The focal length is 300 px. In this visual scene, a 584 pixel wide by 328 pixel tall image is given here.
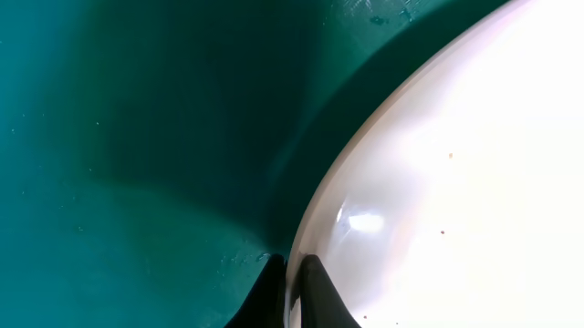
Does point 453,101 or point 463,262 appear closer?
point 453,101

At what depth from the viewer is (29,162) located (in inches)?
3.39

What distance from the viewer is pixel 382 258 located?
10.4 cm

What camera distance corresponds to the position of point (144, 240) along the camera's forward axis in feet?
0.327

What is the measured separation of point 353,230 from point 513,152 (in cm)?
5.6

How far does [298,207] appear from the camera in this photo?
0.094 metres

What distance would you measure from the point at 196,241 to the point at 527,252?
0.121m

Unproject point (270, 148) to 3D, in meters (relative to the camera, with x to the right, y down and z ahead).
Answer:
(-0.007, -0.005, 0.087)

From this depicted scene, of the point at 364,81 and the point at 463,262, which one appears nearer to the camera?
the point at 364,81

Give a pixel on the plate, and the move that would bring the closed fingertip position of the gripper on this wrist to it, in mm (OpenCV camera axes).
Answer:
(456, 182), offset (54, -28, 0)

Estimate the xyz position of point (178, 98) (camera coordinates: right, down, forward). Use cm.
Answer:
(-3.1, -1.8, 8.0)

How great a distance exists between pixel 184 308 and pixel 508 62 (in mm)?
137

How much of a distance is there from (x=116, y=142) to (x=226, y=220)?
4.0 cm

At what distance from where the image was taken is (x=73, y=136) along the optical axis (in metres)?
0.083

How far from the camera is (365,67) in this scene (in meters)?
0.076

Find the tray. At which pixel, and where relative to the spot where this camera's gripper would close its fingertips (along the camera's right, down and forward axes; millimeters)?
(411,200), offset (39, -22, 1)

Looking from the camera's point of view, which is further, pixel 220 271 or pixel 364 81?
pixel 220 271

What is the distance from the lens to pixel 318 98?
0.079 metres

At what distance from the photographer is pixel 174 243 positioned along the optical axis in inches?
3.96
